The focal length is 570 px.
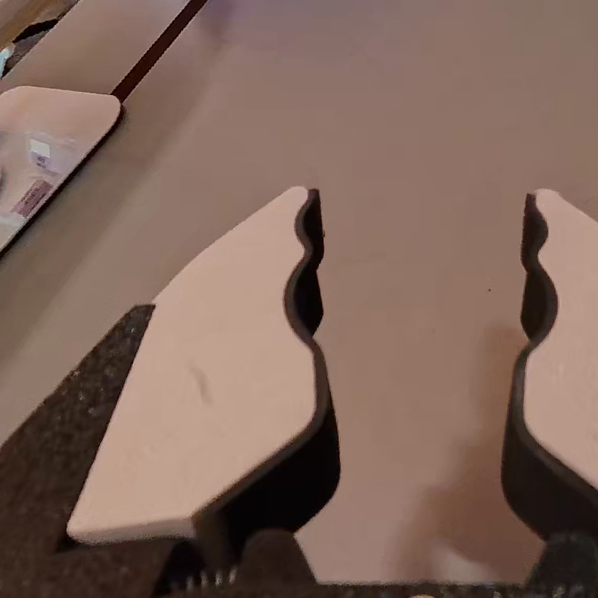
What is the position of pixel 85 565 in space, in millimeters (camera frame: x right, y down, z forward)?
(-20, 26, 67)

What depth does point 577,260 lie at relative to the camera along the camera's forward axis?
92 mm

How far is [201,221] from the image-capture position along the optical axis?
0.310 m

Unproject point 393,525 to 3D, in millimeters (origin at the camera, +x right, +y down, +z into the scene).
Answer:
(32, 70, 185)

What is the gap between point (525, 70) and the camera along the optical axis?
0.253 meters

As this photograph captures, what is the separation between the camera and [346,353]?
22.6cm

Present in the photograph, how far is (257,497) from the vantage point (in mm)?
70

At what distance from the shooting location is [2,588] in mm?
66

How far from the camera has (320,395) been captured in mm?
78

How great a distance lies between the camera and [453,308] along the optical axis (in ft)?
0.692

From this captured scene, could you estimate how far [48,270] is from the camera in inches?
13.76
